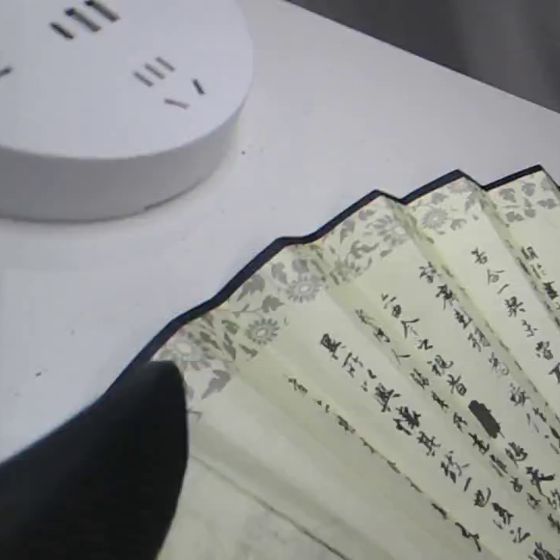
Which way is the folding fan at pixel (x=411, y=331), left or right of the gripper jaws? right
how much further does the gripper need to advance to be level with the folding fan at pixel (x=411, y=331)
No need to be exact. 14 cm
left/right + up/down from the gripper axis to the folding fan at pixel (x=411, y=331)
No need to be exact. right 1 cm / down 6 cm
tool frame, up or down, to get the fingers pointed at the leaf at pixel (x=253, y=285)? down
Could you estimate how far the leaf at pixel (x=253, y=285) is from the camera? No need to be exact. 25 cm
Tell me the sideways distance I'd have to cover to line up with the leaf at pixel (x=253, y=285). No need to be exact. left 5 cm
